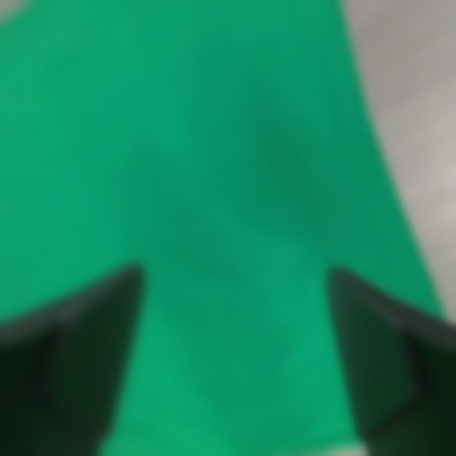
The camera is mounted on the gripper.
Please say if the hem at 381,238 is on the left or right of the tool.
The lateral correction needed for the hem at 381,238 is to the right.
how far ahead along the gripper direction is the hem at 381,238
The remaining forward travel before the fingers are even with the hem at 381,238 is 8.7 cm.
